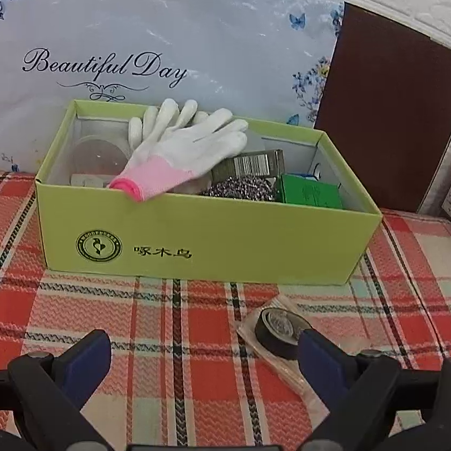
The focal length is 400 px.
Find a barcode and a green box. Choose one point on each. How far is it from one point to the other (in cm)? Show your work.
Barcode: at (249, 164), depth ≈ 33.1 cm
Green box: at (94, 230), depth ≈ 29.4 cm
Offset across the image ≈ 13.3 cm
Depth offset = 33.1 - 29.4 = 3.7 cm
Distance = √(offset across the image² + depth offset²) = √(13.3² + 3.7²) = 13.8 cm
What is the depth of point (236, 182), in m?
0.317
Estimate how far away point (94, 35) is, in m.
0.352
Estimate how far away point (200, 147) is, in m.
0.330
